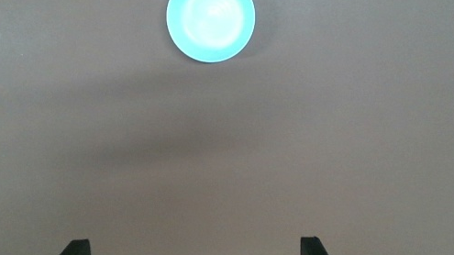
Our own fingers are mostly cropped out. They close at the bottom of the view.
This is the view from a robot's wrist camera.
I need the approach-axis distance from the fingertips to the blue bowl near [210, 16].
Approx. 371 mm.
